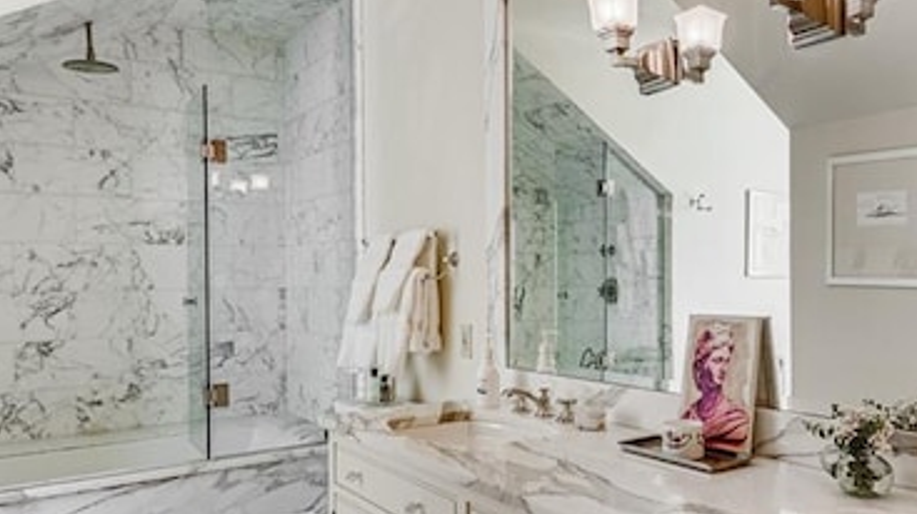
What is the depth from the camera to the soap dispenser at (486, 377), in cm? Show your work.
Opposite edges: (488, 336), (488, 409)
True size parallel to the image plane ≈ 22.3 cm
Size in the image = 409 - 336 = 73 px
Focal length ≈ 780 px
Distance = focal length × true size / size in the image = 780 × 22.3 / 73 = 238.3 cm
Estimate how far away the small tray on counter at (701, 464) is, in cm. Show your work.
Opposite edges: (622, 440), (740, 468)
True size parallel to the image plane ≈ 25.3 cm
Size in the image = √((740 - 622)² + (468 - 440)²) = 121 px
Distance = focal length × true size / size in the image = 780 × 25.3 / 121 = 163.1 cm
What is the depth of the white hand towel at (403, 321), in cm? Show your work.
Opposite edges: (411, 270), (403, 370)
True size parallel to the image plane ≈ 34.0 cm
Size in the image = √((411 - 403)² + (370 - 270)²) = 100 px
Distance = focal length × true size / size in the image = 780 × 34.0 / 100 = 265.2 cm
